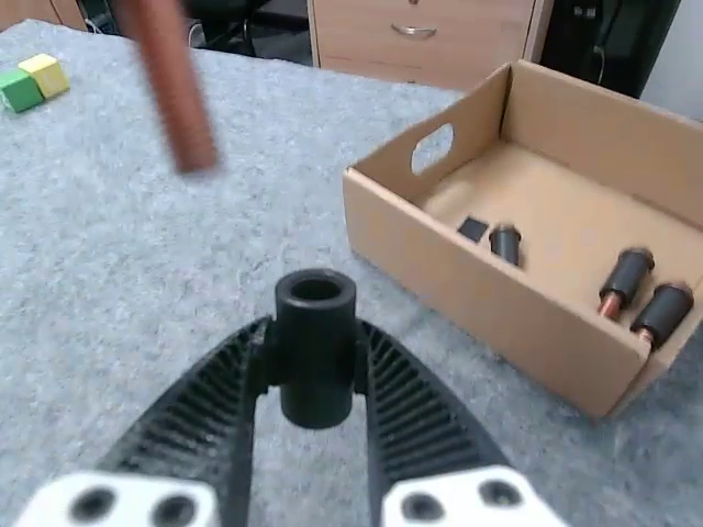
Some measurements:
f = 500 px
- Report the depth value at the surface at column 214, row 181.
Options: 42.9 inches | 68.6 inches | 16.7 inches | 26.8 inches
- 16.7 inches
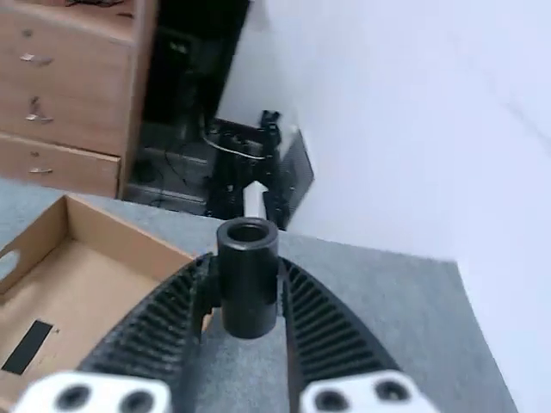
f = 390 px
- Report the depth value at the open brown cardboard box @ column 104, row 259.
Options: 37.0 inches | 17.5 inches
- 17.5 inches
